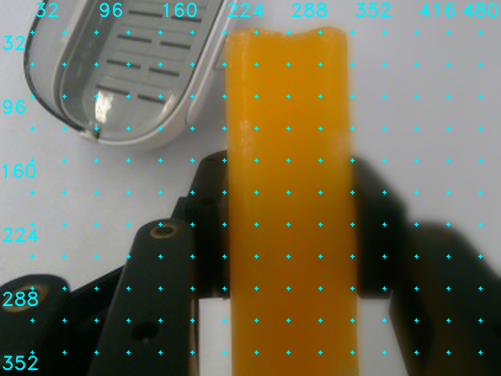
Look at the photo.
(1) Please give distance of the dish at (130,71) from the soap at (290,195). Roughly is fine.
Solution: Roughly 14 cm in a straight line.
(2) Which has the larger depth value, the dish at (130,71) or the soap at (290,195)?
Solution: The dish sits farther back.
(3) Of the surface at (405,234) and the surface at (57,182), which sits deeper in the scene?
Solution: The surface at (57,182), it's more distant.
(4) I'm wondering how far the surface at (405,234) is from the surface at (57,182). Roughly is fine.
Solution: I'd say 22 cm.
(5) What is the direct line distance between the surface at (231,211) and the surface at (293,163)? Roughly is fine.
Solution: My estimate is 2 cm.
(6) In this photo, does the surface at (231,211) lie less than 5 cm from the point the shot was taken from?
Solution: no
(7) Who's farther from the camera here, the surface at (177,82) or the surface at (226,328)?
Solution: The surface at (226,328), by depth.
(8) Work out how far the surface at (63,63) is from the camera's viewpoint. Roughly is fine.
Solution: 19 cm.
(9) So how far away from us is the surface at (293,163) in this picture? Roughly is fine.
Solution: 9 cm or so.
